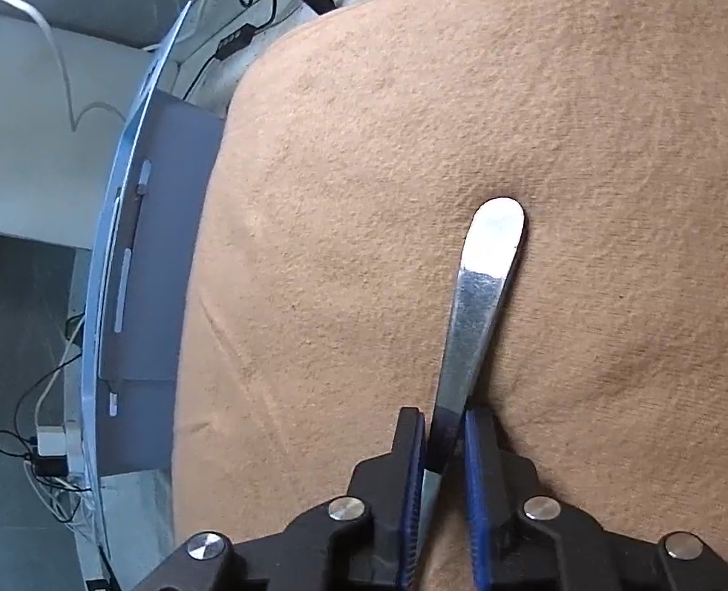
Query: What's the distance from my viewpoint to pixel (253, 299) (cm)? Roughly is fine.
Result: about 20 cm
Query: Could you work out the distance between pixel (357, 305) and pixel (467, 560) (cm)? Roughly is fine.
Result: about 9 cm
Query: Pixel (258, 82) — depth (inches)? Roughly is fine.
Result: about 9 in
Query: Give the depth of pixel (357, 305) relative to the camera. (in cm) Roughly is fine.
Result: about 15 cm
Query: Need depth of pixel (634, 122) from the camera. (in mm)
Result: about 89 mm
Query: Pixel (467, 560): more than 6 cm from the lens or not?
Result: yes
